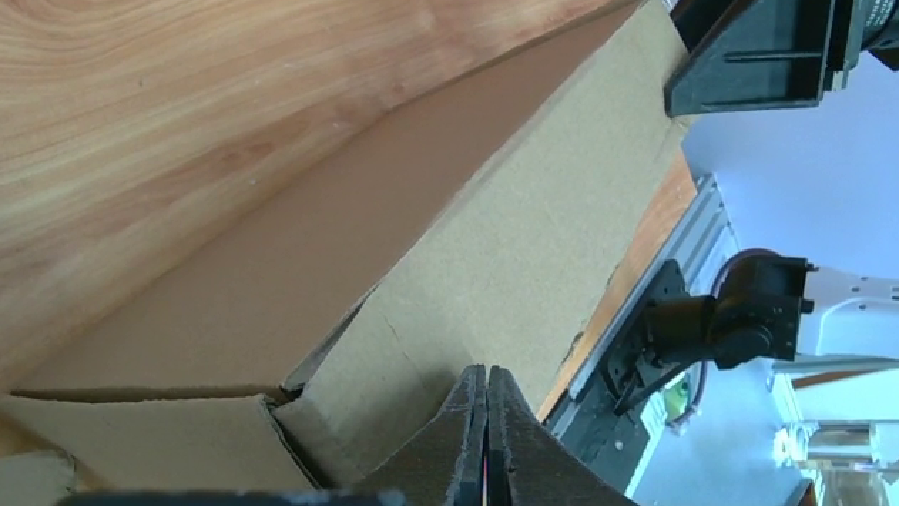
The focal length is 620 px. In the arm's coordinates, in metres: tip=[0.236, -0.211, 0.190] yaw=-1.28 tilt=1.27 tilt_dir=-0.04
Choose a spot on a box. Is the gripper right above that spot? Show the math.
Box: pixel (422, 264)
Spot straight below the gripper: (185, 409)
Gap right in the picture ~ -0.017 m (measured parallel to the ground, though from here the point appears right of the landing spot)
Gap up in the picture ~ 0.026 m
Picture right, in the arm's axes = (cos(yaw), sin(yaw)) = (cos(-1.28), sin(-1.28)) = (0.287, -0.958)
Picture up, in the arm's axes = (-sin(yaw), cos(yaw)) = (0.958, 0.287)
Move = gap right * picture right + gap up * picture up = -0.017 * (0.287, -0.958) + 0.026 * (0.958, 0.287) = (0.020, 0.024) m
New position = tip + move = (0.236, -0.211) + (0.020, 0.024) = (0.256, -0.187) m
Distance to move = sqrt(0.020**2 + 0.024**2) = 0.031 m
Lined up (within 0.02 m)? 0.031 >= 0.02, so no
